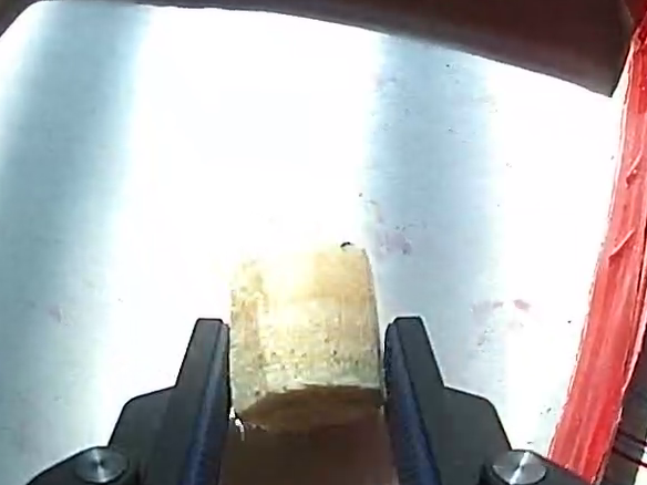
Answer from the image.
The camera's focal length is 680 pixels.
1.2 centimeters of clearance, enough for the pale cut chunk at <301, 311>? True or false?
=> False
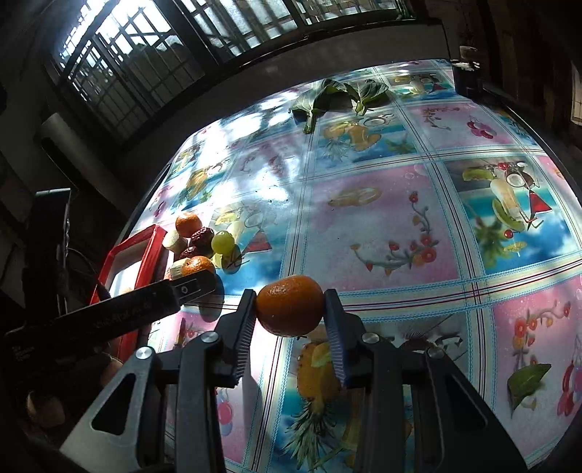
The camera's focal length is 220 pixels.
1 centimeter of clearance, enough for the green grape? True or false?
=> False
